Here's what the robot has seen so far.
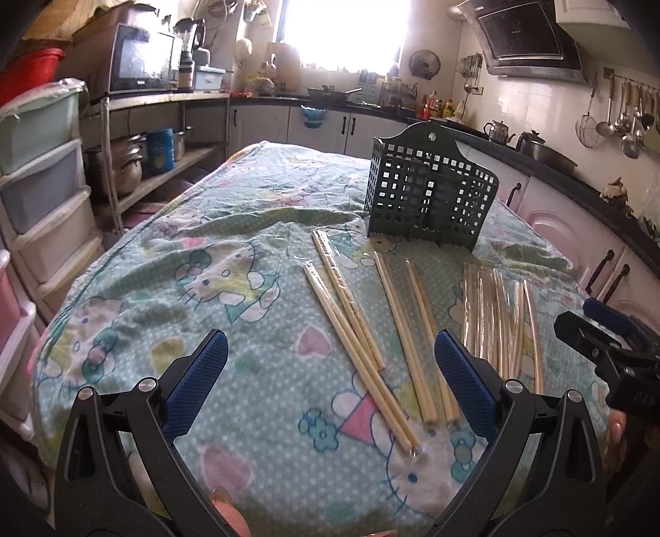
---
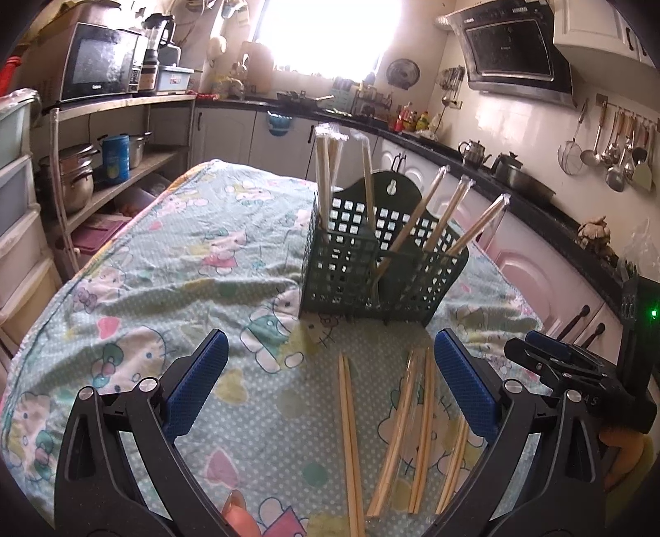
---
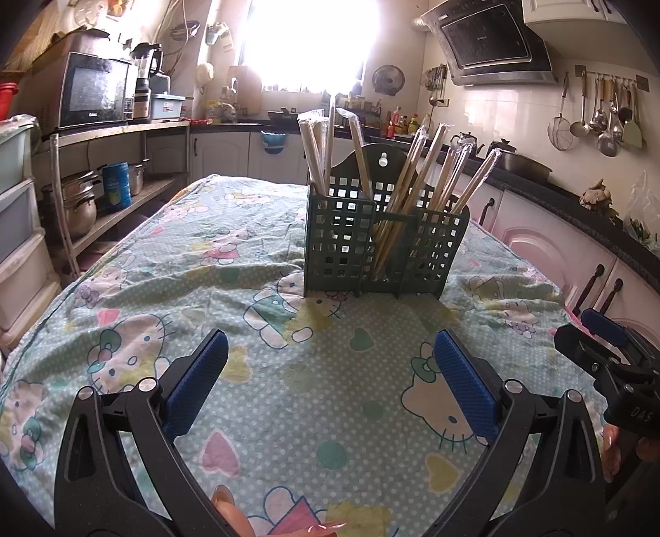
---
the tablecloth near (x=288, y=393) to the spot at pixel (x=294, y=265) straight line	7.0 inches
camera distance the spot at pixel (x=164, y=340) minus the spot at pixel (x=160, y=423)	5.1 inches
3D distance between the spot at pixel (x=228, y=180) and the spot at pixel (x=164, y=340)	20.8 inches
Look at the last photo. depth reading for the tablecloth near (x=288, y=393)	6.5 inches
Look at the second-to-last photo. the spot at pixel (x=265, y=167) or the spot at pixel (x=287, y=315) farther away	The spot at pixel (x=265, y=167)
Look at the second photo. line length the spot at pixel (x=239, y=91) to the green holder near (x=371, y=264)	76.4 inches
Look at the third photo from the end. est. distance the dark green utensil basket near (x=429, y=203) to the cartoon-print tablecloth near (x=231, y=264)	9.9 inches
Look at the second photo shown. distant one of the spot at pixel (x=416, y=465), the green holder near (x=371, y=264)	The green holder near (x=371, y=264)
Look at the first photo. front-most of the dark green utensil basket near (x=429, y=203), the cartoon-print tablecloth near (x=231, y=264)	The cartoon-print tablecloth
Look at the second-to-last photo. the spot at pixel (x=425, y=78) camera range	66.8 inches
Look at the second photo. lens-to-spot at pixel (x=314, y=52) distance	63.3 inches
